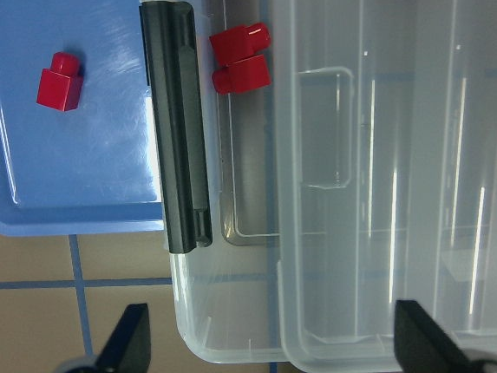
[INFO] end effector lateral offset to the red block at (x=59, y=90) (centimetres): left 19.3
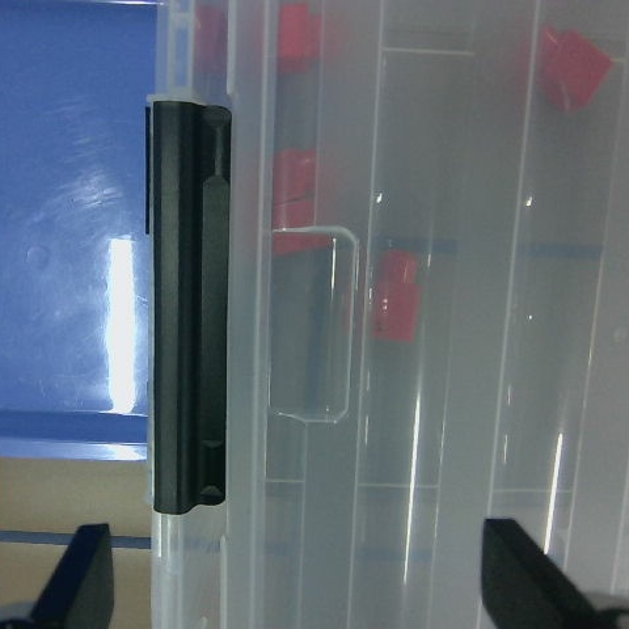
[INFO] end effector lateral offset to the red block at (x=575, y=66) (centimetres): right 19.5
